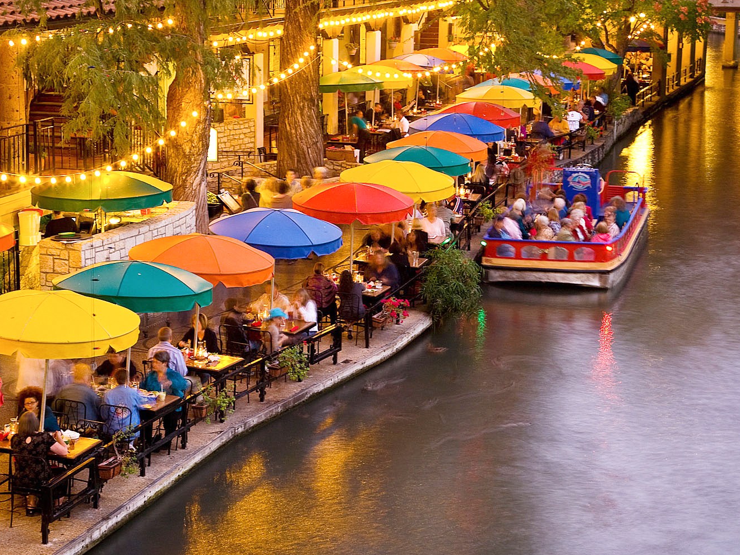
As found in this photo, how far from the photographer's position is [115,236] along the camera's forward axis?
1915 cm

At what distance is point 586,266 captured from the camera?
22.8 metres

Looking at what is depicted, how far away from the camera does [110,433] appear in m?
13.3

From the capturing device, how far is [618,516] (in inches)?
521

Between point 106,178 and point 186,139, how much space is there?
10.5 feet

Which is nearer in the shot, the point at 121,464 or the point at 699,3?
the point at 121,464

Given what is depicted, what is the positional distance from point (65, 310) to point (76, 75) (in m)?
5.50

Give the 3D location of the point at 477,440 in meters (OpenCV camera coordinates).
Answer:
(1.30, 1.97, 15.44)

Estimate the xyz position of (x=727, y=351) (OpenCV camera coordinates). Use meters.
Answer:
(5.39, 1.12, 19.25)

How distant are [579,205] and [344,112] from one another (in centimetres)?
1498

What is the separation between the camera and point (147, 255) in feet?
53.8

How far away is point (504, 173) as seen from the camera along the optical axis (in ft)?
98.3

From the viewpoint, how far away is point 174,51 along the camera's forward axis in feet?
62.8

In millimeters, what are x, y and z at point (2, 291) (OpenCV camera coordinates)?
(-5515, 205, 19176)

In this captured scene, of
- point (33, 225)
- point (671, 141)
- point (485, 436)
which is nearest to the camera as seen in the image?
point (485, 436)

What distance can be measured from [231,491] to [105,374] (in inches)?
99.1

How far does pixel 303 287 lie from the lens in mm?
18543

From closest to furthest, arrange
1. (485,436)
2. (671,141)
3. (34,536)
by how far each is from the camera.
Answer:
1. (34,536)
2. (485,436)
3. (671,141)

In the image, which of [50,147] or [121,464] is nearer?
[121,464]

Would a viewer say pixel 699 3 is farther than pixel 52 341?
Yes

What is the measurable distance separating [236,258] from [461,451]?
12.3 ft

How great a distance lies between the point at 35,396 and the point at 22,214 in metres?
6.96

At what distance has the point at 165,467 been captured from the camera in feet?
45.0
